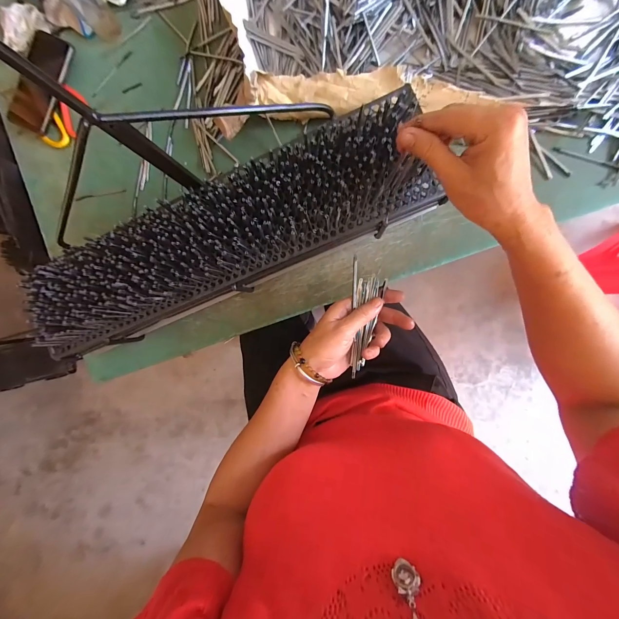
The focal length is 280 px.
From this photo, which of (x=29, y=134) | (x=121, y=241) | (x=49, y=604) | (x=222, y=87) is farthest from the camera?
(x=49, y=604)

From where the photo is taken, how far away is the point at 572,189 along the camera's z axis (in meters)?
0.40

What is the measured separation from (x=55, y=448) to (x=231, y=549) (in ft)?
5.08

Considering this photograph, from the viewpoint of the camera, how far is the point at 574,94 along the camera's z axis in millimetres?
375

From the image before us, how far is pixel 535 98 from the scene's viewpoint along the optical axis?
38.0cm

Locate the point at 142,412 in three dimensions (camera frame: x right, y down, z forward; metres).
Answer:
(-0.787, 0.482, 1.308)

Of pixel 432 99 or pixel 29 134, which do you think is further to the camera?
pixel 29 134

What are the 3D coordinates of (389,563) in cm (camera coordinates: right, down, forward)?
(5.5, 17.7, 19.3)

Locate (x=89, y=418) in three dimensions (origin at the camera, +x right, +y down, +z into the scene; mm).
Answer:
(-990, 493, 1255)

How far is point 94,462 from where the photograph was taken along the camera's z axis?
1300 millimetres

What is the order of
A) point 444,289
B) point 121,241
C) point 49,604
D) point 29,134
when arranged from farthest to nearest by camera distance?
1. point 49,604
2. point 444,289
3. point 29,134
4. point 121,241

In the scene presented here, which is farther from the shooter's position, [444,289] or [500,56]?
[444,289]

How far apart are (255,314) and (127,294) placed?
0.18 metres

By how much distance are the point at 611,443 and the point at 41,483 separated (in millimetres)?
2004

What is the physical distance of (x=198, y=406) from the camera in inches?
45.79

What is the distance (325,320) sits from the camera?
322 millimetres

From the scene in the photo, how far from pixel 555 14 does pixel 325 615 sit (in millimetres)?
707

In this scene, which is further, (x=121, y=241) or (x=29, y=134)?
(x=29, y=134)

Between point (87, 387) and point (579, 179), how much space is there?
5.260ft

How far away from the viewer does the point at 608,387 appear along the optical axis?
0.25m

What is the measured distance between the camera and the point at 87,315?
14.84 inches

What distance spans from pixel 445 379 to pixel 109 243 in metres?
0.54

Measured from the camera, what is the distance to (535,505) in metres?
0.20
